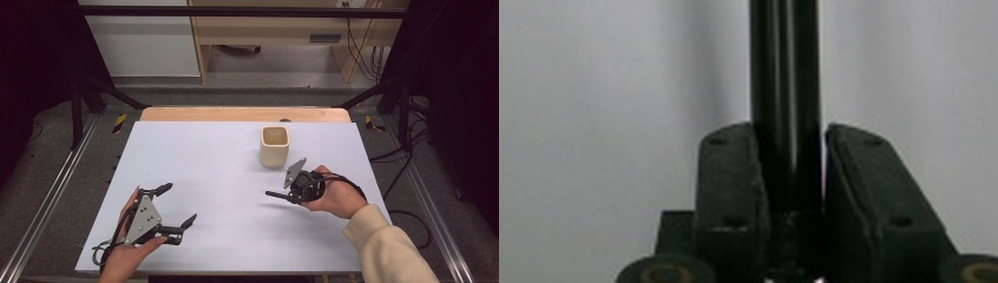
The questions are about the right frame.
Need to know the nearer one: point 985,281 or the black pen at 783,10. point 985,281
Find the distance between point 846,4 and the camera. around 15.8 cm
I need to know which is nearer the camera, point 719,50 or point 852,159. point 852,159
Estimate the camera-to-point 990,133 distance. around 16.1 cm
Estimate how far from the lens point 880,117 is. around 15.7 cm
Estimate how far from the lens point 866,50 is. around 15.8 cm
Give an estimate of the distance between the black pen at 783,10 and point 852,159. around 2.3 cm
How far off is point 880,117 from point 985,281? around 9.2 cm
